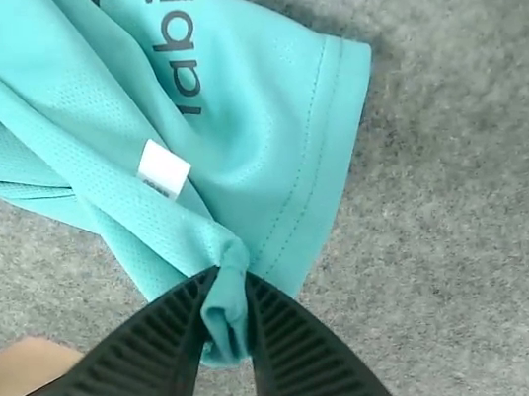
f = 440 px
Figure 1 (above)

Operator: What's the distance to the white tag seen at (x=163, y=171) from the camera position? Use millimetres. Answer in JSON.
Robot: {"estimate_mm": 144}
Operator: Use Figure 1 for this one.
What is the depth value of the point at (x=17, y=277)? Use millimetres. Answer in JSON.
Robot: {"estimate_mm": 210}
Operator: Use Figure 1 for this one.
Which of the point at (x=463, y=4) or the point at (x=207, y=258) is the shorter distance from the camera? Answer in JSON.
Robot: {"estimate": "point at (x=207, y=258)"}
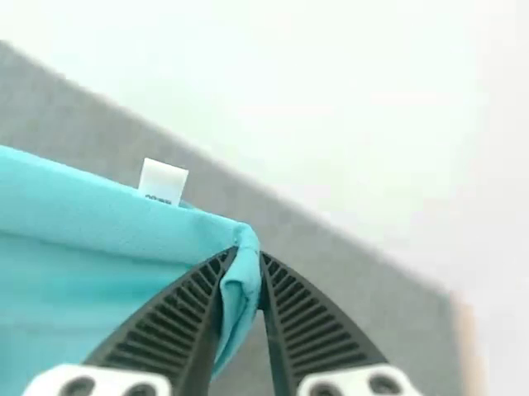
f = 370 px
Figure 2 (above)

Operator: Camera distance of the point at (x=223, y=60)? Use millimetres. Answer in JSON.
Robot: {"estimate_mm": 474}
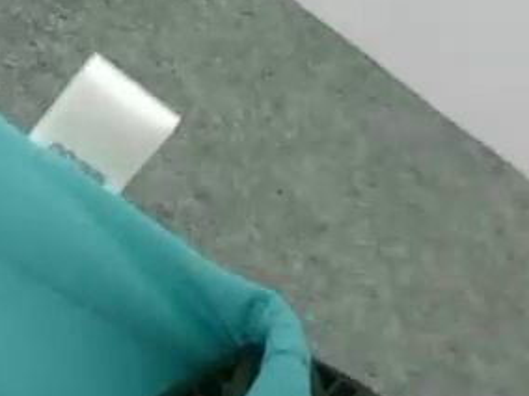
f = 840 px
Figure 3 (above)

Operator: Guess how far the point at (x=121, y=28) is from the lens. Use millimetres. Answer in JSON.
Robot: {"estimate_mm": 438}
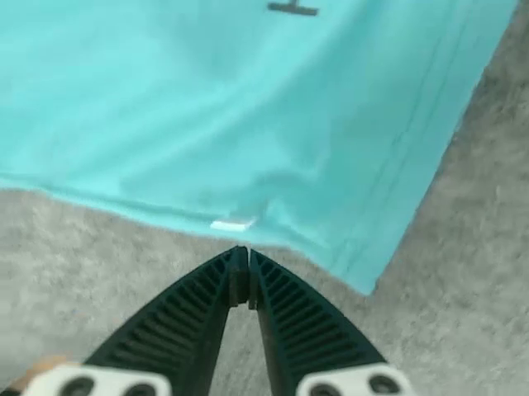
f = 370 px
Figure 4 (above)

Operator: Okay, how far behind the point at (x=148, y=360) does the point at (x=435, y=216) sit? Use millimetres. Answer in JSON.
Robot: {"estimate_mm": 93}
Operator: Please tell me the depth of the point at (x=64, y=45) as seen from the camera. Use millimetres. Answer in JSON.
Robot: {"estimate_mm": 146}
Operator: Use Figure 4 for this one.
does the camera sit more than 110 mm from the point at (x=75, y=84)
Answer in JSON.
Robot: {"estimate": true}
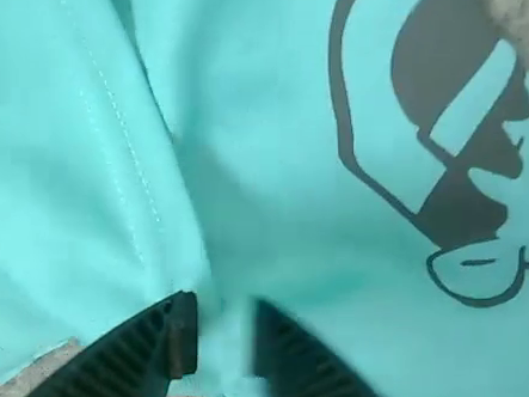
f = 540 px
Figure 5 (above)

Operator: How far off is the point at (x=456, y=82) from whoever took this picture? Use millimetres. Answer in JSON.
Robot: {"estimate_mm": 139}
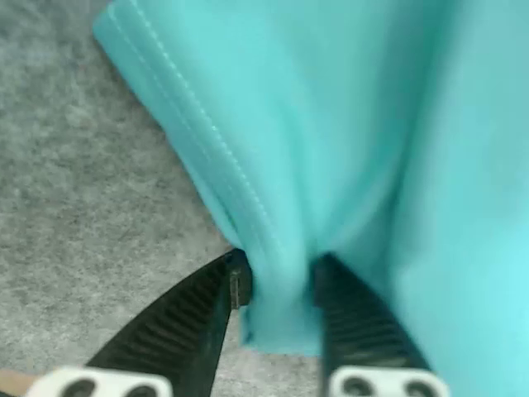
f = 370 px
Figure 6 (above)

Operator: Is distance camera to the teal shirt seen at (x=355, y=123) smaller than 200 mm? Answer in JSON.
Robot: {"estimate": true}
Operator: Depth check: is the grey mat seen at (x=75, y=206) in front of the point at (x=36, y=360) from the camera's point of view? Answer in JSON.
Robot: {"estimate": true}
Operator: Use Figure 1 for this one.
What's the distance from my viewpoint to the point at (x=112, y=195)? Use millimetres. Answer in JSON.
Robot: {"estimate_mm": 138}
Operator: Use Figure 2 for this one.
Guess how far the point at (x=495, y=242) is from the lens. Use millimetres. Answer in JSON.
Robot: {"estimate_mm": 557}
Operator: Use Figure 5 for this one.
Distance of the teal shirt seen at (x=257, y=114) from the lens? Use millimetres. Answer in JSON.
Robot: {"estimate_mm": 139}
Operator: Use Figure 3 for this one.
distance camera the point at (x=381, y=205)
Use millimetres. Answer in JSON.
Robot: {"estimate_mm": 490}
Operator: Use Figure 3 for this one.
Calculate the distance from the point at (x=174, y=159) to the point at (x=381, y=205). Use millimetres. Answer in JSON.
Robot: {"estimate_mm": 134}
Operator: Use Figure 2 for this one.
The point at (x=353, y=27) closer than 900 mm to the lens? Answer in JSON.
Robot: {"estimate": true}
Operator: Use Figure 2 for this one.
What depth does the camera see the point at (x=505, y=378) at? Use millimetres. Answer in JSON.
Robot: {"estimate_mm": 548}
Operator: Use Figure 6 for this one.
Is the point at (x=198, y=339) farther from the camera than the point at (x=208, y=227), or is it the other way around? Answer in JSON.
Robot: {"estimate": "point at (x=208, y=227)"}
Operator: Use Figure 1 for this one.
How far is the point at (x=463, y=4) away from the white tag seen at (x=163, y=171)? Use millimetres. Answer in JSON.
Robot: {"estimate_mm": 124}
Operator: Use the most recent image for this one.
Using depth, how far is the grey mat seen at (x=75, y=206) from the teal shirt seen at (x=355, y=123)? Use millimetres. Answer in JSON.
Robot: {"estimate_mm": 86}
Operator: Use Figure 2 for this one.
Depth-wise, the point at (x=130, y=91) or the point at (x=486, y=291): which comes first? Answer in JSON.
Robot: {"estimate": "point at (x=130, y=91)"}
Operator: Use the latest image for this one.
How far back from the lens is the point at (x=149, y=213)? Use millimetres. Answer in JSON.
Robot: {"estimate_mm": 112}
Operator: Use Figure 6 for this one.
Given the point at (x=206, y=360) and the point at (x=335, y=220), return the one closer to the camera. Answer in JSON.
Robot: {"estimate": "point at (x=206, y=360)"}
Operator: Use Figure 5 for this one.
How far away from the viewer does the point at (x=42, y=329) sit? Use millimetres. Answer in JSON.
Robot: {"estimate_mm": 162}
